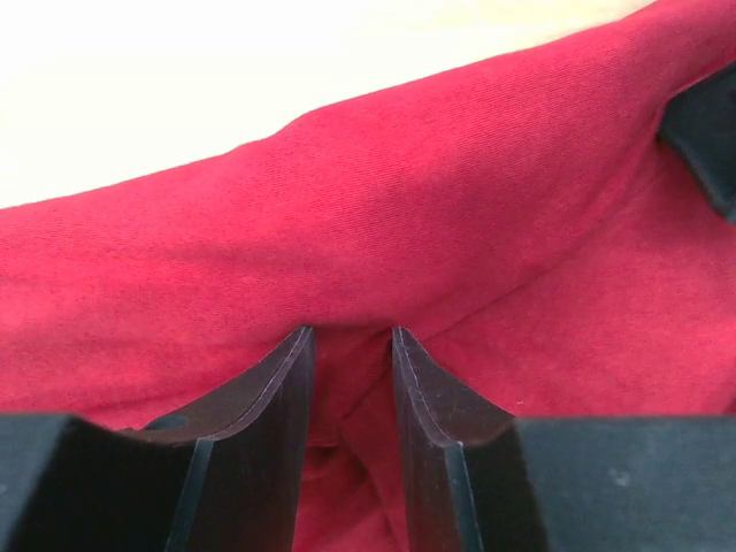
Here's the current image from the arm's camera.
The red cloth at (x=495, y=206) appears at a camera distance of 6.2 in.
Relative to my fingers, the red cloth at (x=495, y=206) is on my right.
